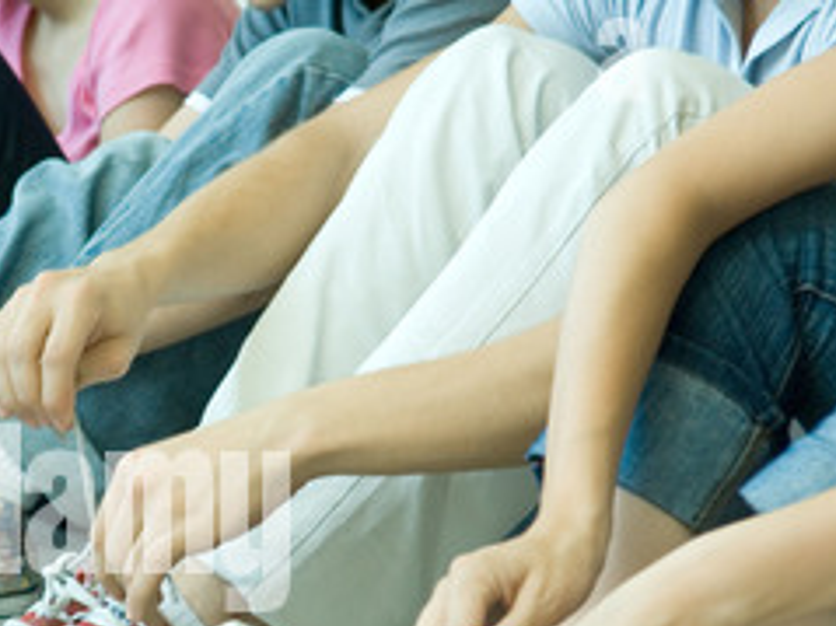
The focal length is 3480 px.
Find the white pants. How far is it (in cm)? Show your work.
Pixel: (438, 295)
Edges: (278, 624), (571, 50)
Size in the image = sqrt((571 - 278)^2 + (624 - 50)^2) = 644 px
Real size: about 41.5 cm
Depth = focal length * real size / size in the image = 3480 * 41.5 / 644 = 224.3 cm
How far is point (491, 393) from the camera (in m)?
2.064
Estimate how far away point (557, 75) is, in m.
2.279
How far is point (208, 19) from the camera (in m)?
3.130
